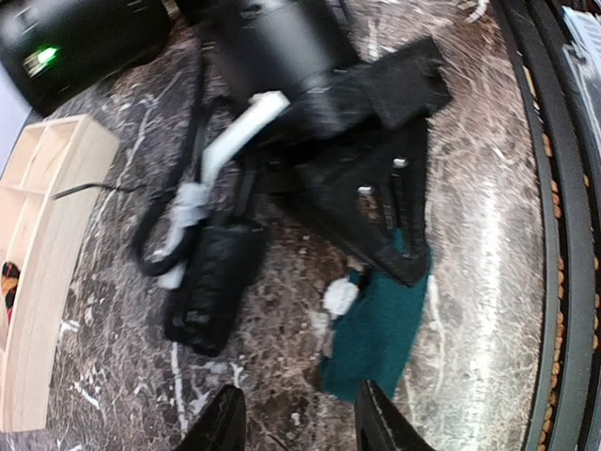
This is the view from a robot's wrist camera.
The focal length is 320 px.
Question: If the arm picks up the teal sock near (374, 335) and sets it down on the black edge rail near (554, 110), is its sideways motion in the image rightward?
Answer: yes

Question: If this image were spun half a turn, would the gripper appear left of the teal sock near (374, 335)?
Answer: no

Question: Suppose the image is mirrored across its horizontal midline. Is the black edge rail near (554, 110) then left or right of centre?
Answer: right

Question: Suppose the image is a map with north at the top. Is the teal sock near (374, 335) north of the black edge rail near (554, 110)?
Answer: no

